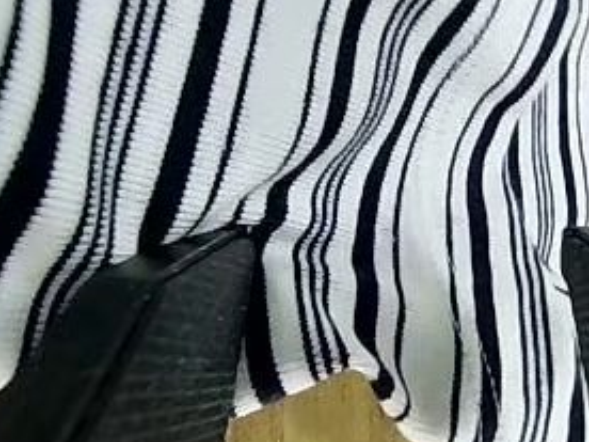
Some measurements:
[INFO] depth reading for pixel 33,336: 8.4 cm
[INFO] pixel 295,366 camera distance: 10.2 cm
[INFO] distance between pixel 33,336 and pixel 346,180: 4.6 cm
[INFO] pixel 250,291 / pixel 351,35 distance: 4.5 cm
